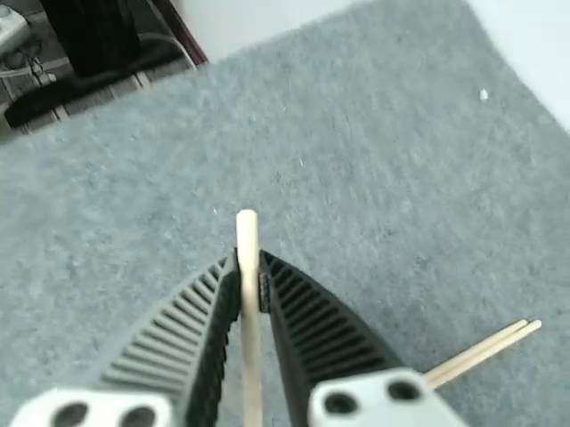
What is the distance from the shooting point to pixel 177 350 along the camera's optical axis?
88 mm

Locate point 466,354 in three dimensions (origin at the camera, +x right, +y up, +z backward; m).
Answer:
(0.131, -0.101, -0.289)

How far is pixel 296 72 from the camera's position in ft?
1.186

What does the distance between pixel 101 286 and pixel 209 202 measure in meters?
0.095

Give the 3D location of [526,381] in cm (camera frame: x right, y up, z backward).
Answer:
(17.4, -12.0, -28.7)

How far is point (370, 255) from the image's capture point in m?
0.308

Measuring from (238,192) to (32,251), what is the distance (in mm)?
149

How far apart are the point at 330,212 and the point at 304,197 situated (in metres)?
0.024

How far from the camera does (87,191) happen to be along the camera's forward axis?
0.299 metres

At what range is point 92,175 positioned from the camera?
30.4 cm

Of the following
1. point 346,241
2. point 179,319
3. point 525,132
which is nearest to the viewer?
point 179,319

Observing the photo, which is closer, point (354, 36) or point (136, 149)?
point (136, 149)

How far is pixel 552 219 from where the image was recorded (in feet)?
1.110

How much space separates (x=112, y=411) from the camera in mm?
69

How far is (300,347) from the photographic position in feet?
0.299

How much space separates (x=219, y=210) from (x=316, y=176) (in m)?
0.083

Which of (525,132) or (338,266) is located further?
(525,132)

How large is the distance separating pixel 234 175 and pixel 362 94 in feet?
0.462

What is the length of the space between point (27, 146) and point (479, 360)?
1.216 ft

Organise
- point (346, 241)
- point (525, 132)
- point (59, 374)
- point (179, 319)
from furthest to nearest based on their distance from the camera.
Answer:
point (525, 132) → point (346, 241) → point (59, 374) → point (179, 319)

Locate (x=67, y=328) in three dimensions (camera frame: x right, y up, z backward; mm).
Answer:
(-141, -75, -265)

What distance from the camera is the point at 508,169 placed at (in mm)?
351

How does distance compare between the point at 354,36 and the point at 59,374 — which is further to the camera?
the point at 354,36
